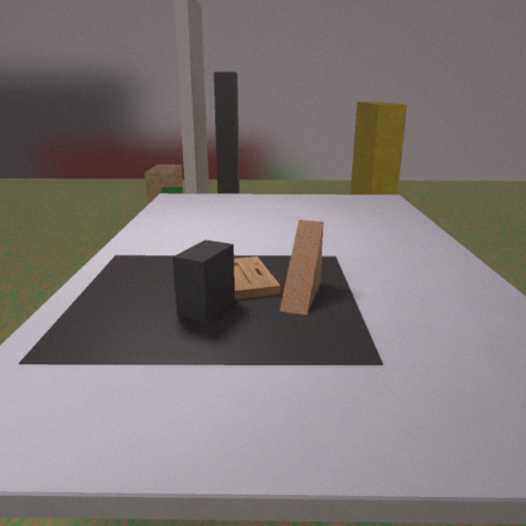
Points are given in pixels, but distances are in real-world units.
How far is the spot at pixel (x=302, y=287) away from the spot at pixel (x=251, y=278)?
4 inches

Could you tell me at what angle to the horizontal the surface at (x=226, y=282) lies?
90 degrees

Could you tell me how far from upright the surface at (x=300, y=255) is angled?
49 degrees

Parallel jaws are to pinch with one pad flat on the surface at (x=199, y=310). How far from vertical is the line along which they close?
90 degrees

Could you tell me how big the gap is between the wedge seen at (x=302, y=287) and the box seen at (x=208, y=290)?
3 inches

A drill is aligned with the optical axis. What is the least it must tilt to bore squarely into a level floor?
69 degrees

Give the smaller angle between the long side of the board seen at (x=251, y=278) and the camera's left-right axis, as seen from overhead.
74 degrees

